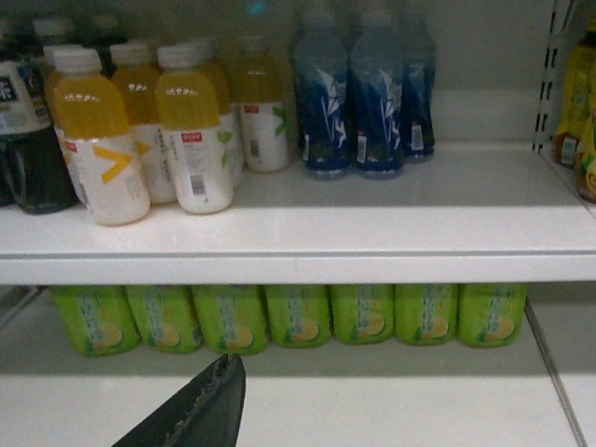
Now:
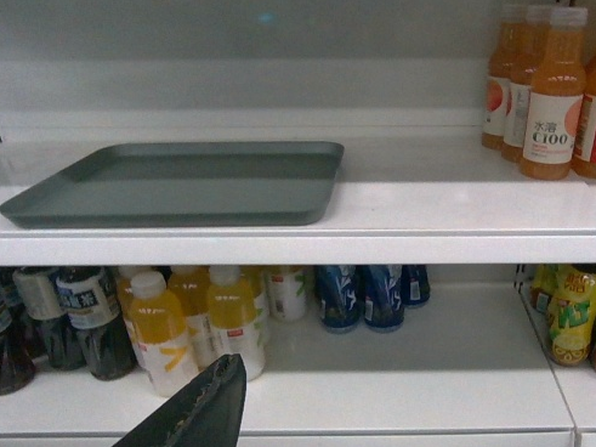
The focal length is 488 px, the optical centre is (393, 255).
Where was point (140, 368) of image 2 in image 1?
[81, 206]
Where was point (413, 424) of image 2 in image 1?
[415, 247]
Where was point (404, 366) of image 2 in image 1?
[405, 203]
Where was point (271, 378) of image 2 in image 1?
[240, 212]
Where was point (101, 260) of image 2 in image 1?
out of view
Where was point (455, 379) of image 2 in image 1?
[468, 213]
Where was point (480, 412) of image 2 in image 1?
[499, 237]
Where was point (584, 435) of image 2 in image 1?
out of view
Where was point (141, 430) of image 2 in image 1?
on the gripper
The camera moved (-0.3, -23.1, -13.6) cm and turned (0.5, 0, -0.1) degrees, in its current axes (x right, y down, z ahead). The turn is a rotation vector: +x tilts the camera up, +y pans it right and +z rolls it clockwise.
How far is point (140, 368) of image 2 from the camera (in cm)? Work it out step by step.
In image 1: (81, 206)
Lens distortion: small
Corrected for the turn = (81, 206) rotated by (-0.5, 0, 0.1) degrees = (81, 210)
Parallax in y = 210 - 368 = -158 px
Pixels from centre = 210 - 255 = -45 px
Depth = (focal length * move down - pixels from centre * move ahead) / parallax = (488 * (-23.1) - (-45) * (-13.6)) / (-158) = (-11272.8 - 612) / (-158) = -11884.8 / (-158) = 75.2 cm
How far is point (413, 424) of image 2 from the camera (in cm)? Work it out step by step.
In image 1: (415, 247)
Lens distortion: small
Corrected for the turn = (415, 247) rotated by (-0.5, 0, 0.1) degrees = (415, 251)
Parallax in y = 251 - 424 = -173 px
Pixels from centre = 251 - 255 = -4 px
Depth = (focal length * move down - pixels from centre * move ahead) / parallax = (488 * (-23.1) - (-4) * (-13.6)) / (-173) = (-11272.8 - 54.4) / (-173) = -11327.2 / (-173) = 65.5 cm
